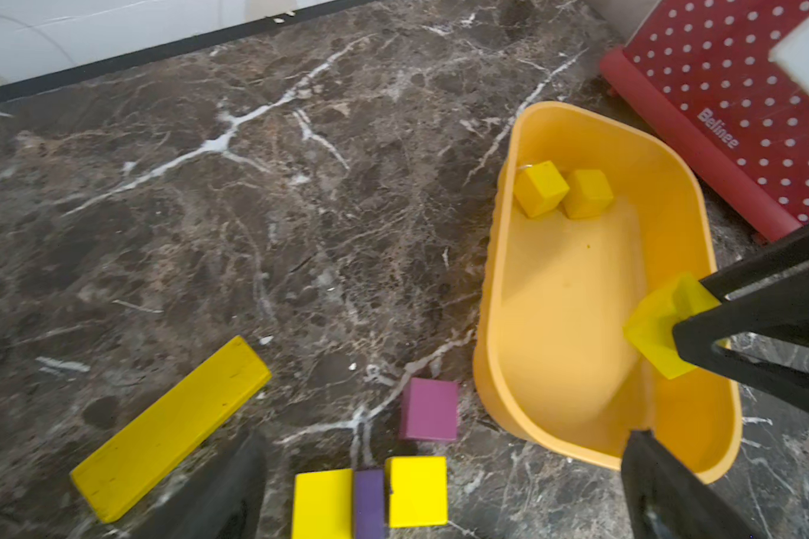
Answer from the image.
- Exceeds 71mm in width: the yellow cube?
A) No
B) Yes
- A
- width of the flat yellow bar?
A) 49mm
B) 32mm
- B
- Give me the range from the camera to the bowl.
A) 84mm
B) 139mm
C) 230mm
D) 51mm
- C
